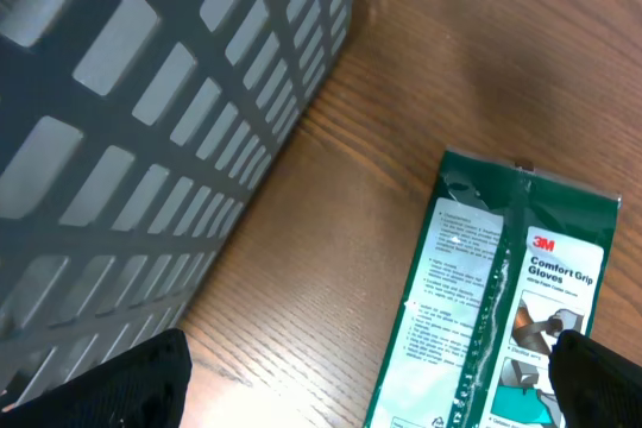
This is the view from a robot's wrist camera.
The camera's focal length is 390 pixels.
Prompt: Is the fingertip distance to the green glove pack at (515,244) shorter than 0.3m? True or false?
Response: True.

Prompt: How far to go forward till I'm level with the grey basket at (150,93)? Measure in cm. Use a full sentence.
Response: Moving straight along its axis, the tool tip reaches the level of the grey basket at (150,93) after 5cm.

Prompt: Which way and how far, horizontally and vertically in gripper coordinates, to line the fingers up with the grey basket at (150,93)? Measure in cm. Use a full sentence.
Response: The in-plane displacement from the gripper axis to the grey basket at (150,93) amounts to 6cm to the left and 5cm up.

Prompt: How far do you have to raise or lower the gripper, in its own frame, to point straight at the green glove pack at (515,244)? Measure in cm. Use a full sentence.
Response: The TCP, moving up or down in gripper coordinates to center on the green glove pack at (515,244), needs to go 7cm down.

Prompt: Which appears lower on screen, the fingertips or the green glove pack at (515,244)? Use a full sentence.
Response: In the frame, the fingertips appear lower than the green glove pack at (515,244).

